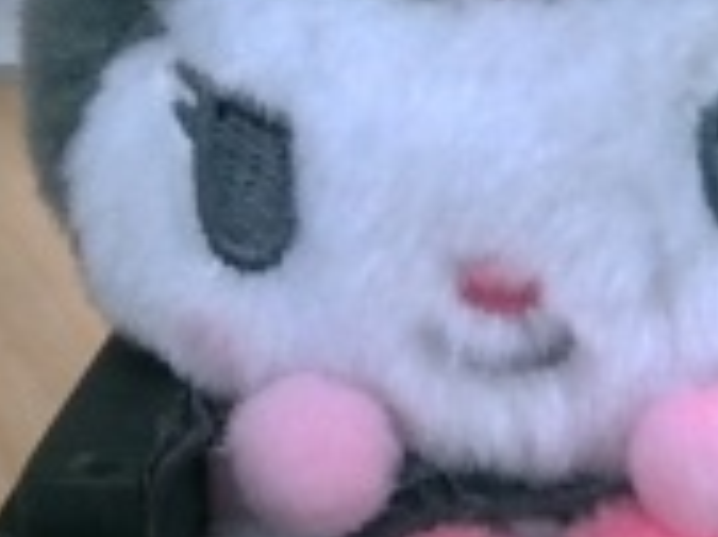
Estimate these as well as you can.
The camera depth at the small plush toy near [529, 194] is 7.1cm.
Pixel [284, 449] is at a depth of 7.5cm.
Pixel [98, 513] lies at roughly 7.2cm from the camera.
